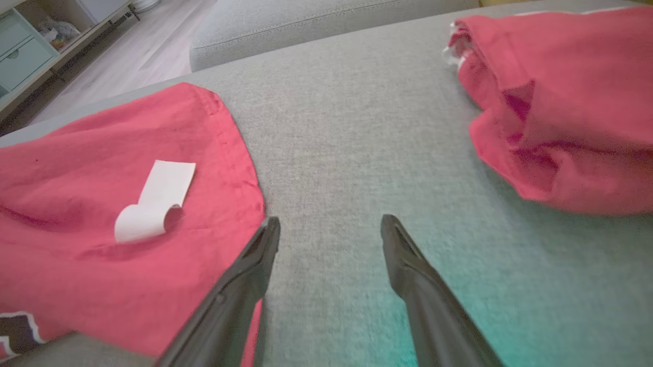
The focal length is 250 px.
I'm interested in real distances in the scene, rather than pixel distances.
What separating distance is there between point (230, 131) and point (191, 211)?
68 mm

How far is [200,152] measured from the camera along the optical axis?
0.582 feet

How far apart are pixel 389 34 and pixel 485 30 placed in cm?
14.4

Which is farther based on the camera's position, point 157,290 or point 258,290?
point 157,290

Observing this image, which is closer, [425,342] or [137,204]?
[425,342]

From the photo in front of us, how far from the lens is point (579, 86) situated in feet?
0.297

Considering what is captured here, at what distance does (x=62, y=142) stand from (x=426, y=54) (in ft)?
0.919

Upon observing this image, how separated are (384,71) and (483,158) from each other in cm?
11.8

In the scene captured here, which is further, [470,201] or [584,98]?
[470,201]

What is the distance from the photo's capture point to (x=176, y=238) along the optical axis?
5.38 inches

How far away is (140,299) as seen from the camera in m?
0.115

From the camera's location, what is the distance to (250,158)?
162mm

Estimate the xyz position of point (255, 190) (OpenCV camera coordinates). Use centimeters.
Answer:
(-4.2, -0.7, 14.6)

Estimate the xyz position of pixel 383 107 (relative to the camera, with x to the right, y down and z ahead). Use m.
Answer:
(0.038, -0.065, 0.169)

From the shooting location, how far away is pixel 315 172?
0.149 metres

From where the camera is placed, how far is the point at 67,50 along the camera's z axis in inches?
68.09

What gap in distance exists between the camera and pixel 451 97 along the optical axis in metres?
0.162

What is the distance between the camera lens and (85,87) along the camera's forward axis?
1.580 m

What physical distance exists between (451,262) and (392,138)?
80mm

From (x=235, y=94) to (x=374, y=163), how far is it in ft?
0.510

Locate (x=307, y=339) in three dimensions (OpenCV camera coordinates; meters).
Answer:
(-0.008, 0.057, 0.104)

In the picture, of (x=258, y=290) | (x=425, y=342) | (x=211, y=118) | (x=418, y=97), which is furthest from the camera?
(x=211, y=118)

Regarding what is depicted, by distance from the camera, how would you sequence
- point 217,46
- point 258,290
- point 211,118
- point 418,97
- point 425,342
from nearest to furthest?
point 425,342 < point 258,290 < point 418,97 < point 211,118 < point 217,46
